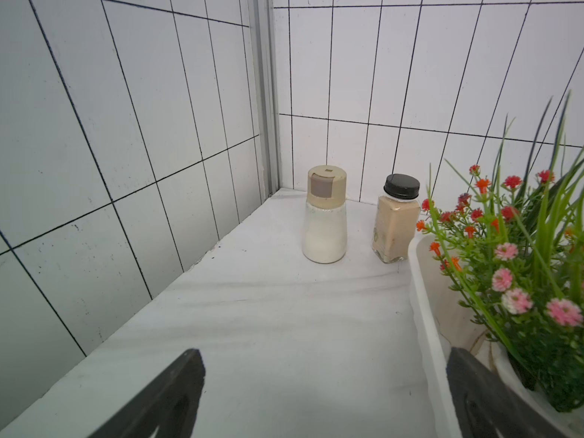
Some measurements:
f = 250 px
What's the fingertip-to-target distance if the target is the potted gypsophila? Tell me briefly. I'd put it at 0.115 meters.
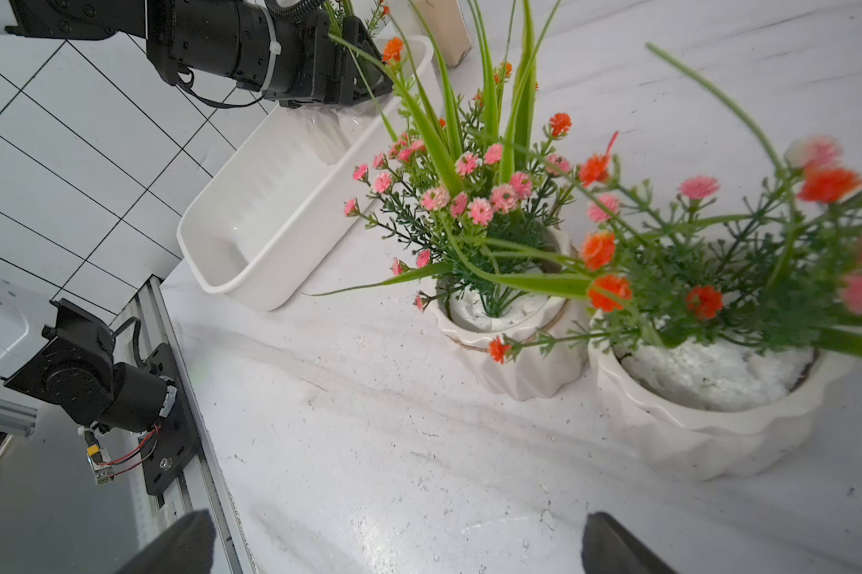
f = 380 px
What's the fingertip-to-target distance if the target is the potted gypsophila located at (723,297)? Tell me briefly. I'd put it at 0.122 meters.
